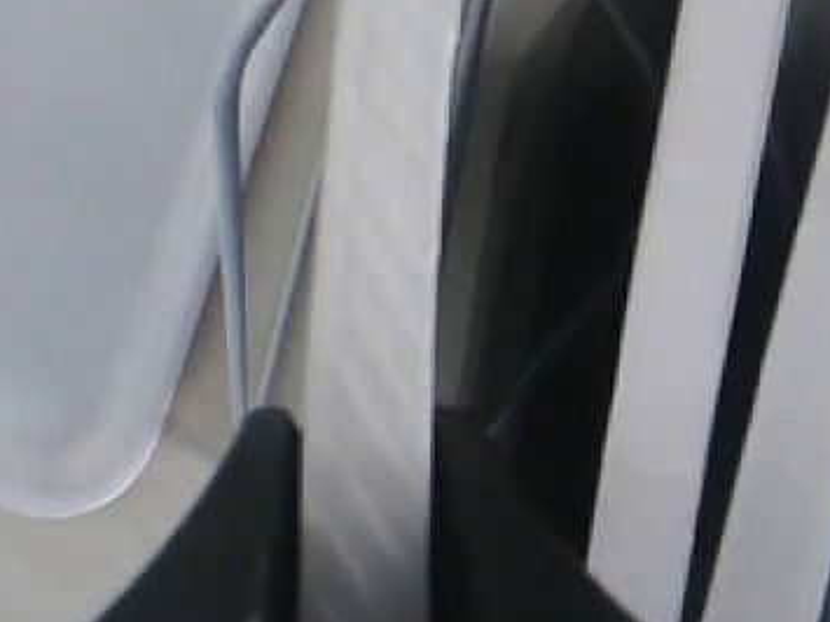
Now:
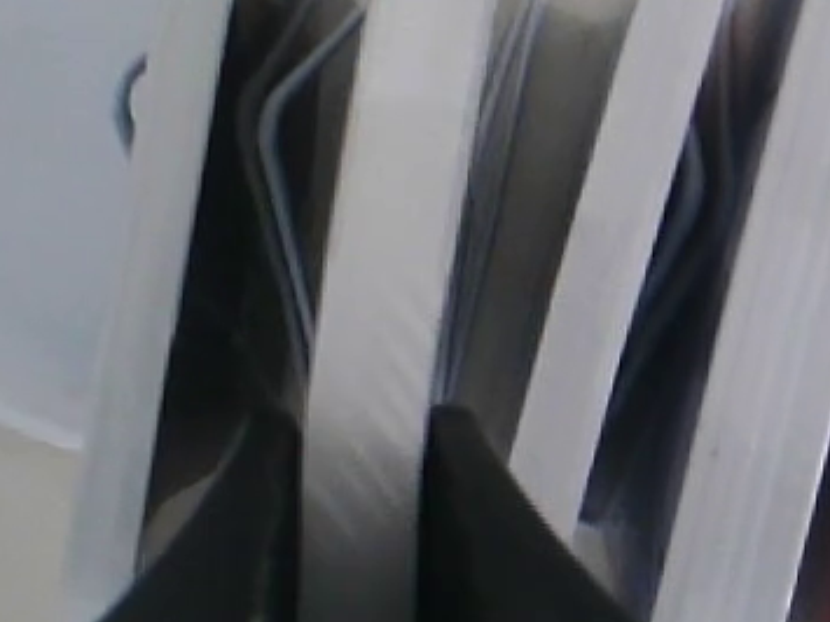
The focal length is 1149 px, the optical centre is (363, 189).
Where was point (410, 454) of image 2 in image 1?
moved
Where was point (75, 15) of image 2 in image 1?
[25, 5]
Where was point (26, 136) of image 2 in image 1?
out of view
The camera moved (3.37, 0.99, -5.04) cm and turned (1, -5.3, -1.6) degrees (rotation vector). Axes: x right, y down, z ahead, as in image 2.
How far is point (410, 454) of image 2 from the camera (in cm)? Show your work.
Match in image 1: it moved, so can't triangulate
Depth by eye ≈ 10.1 cm
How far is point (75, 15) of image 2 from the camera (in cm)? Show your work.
Match in image 1: (25, 5)
Lens distortion: small
Corrected for the turn = (25, 5) rotated by (-1, 5.3, 1.6) degrees = (143, 22)
Disparity in x = 143 - 75 = 68 px
Pixels from centre = 143 - 363 = -220 px
Depth = (focal length × move right - pixels from centre × move ahead) / disparity = (1149 × 3.37 - (-220) × (-5.04)) / 68 = (3872.13 - 1108.8) / 68 = 2763.33 / 68 = 40.6 cm
